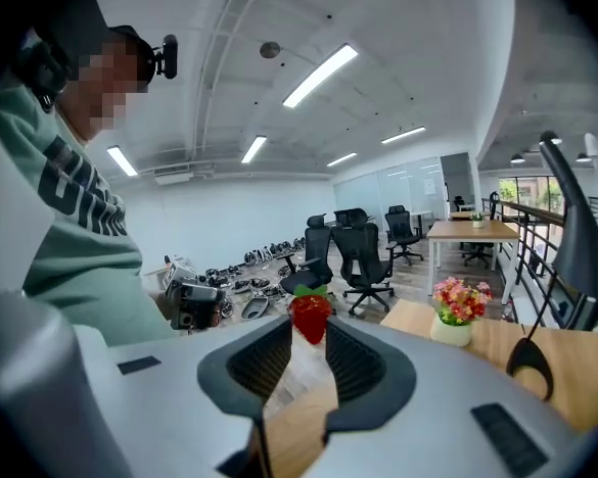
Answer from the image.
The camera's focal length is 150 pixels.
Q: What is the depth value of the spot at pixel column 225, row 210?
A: about 4.382 metres
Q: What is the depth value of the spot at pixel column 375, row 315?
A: about 1.464 metres
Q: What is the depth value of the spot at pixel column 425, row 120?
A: about 3.023 metres
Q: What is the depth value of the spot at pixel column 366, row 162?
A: about 4.894 metres
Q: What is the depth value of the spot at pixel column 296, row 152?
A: about 5.156 metres
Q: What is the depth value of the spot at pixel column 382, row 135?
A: about 4.118 metres
